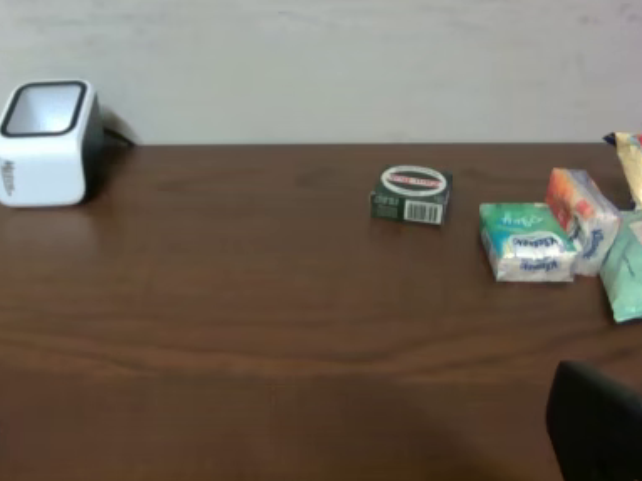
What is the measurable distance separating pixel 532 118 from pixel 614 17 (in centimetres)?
11.8

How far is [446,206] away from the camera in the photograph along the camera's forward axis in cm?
47.3

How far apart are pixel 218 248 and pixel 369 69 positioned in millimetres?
264

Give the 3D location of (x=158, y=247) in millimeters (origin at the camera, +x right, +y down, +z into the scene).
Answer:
(-133, 5, 433)

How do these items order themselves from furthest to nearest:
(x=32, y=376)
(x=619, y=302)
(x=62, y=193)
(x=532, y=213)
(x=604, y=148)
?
(x=604, y=148)
(x=62, y=193)
(x=532, y=213)
(x=619, y=302)
(x=32, y=376)

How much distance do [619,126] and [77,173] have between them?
567 millimetres

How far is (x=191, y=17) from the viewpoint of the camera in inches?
20.72

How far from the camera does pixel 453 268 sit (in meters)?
0.418

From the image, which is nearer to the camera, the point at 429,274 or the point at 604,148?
the point at 429,274

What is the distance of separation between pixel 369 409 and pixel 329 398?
0.023 meters

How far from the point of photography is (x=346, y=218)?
475mm

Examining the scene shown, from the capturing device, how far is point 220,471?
10.64 inches

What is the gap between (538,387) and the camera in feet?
1.068

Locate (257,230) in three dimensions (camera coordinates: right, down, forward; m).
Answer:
(-0.054, -0.009, 0.456)

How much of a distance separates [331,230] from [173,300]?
0.485 feet

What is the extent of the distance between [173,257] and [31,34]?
0.308 m

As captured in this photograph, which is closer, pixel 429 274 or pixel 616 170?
pixel 429 274

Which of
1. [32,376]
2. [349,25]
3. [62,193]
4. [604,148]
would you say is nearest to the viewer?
[32,376]

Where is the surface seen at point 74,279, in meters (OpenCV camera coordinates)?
(-0.186, 0.029, 0.394)

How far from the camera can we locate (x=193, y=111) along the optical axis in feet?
1.908

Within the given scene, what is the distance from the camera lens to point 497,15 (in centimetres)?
54.8

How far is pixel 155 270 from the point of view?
40.7 cm

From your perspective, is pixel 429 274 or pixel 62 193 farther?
pixel 62 193
